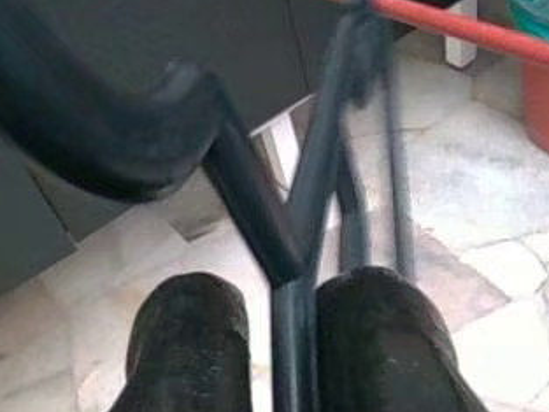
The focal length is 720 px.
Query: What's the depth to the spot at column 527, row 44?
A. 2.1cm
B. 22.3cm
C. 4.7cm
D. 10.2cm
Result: B
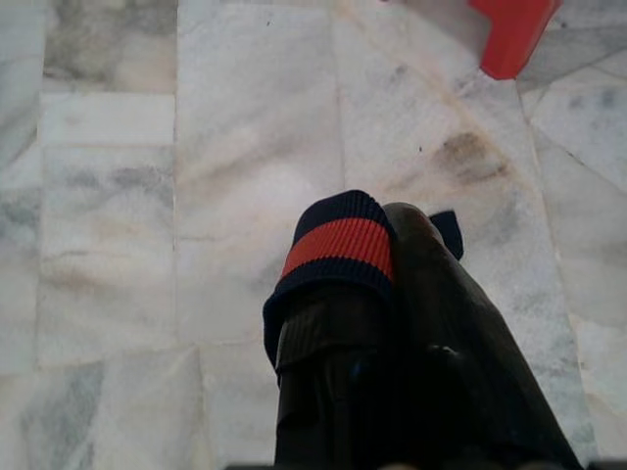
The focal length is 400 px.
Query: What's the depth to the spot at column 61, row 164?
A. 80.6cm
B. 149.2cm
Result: A
